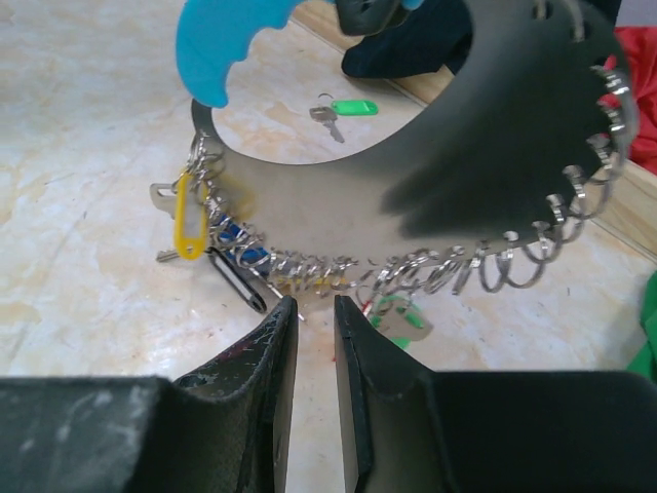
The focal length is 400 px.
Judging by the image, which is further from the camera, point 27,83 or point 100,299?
point 27,83

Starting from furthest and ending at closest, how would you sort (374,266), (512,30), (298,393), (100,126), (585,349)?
(100,126) → (585,349) → (298,393) → (374,266) → (512,30)

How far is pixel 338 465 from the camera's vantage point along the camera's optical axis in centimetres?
19.0

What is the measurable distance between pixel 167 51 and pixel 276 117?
0.491ft

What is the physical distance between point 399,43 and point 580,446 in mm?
403

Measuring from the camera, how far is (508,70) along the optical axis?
0.337ft

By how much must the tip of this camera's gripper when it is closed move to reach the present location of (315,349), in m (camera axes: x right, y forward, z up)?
(-0.003, 0.077, -0.036)

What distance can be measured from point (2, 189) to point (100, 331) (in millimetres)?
134

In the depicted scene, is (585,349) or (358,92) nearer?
(585,349)

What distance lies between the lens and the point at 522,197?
0.118 meters

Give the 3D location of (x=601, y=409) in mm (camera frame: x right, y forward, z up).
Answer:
(22, 33, -13)

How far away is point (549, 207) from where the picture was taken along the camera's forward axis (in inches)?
4.51

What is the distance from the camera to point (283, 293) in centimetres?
23.2

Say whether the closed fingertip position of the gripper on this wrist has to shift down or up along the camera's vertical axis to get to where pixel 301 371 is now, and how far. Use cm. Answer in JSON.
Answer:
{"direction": "down", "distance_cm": 4.5}

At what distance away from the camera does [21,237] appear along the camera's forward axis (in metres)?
0.240

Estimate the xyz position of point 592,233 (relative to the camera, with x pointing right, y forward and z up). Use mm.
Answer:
(223, 335, 14)

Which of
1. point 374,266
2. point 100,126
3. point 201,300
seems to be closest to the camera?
point 374,266

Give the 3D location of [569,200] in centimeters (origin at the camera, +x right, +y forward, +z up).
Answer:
(6.7, 11.0, 1.4)

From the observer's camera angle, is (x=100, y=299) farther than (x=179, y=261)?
No

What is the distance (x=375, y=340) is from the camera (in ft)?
0.325

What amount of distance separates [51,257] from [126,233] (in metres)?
0.043

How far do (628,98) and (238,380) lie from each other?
0.342 feet

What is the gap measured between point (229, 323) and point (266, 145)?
0.553ft

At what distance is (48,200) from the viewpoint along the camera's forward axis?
26.1 cm

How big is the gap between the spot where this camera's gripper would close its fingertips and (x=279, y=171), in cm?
6.0

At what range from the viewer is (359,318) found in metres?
0.117

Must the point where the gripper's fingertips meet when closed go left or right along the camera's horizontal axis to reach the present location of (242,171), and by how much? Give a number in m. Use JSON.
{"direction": "left", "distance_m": 0.036}
